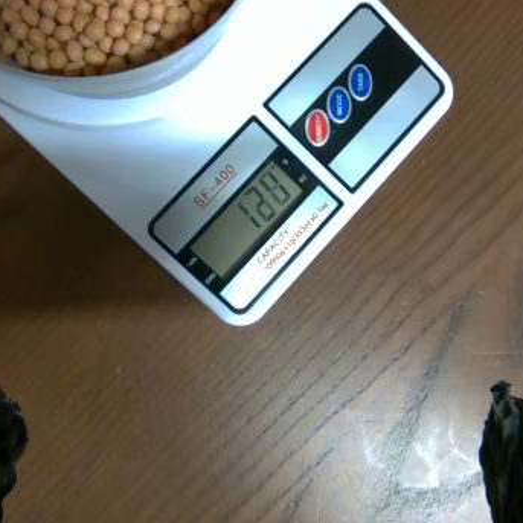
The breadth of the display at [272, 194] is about 2.0 centimetres.
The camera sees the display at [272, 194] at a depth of 21.4 centimetres.
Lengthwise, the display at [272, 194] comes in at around 5.2 centimetres.
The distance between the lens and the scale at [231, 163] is 21.2 centimetres.
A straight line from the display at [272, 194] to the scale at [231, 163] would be 2.2 centimetres long.
